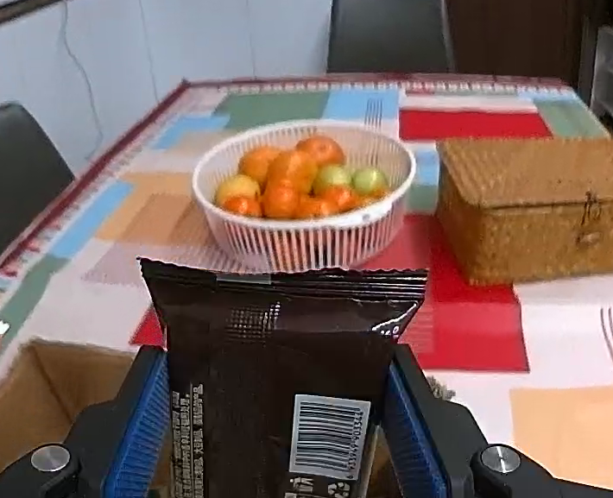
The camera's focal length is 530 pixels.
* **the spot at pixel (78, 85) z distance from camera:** 149.9 cm
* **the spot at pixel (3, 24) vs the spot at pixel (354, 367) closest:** the spot at pixel (354, 367)
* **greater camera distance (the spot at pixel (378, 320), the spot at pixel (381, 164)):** the spot at pixel (381, 164)
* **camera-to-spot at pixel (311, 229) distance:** 50.8 cm
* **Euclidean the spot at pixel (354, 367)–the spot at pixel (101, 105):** 174.6 cm
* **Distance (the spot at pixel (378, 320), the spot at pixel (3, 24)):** 142.6 cm
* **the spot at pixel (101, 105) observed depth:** 163.7 cm
